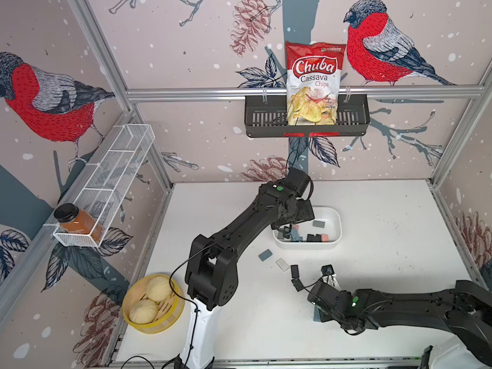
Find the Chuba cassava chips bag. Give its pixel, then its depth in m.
(314, 70), 0.864 m
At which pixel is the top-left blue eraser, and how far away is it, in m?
(265, 254), 0.999 m
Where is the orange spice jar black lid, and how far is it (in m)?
(72, 218), 0.603 m
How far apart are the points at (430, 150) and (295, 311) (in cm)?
87.3
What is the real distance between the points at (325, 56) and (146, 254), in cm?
94.1
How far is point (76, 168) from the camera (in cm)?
76.4
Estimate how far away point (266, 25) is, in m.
0.83
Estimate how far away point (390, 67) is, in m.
0.92
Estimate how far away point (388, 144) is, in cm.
116.8
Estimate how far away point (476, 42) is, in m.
0.85
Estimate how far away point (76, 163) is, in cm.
76.3
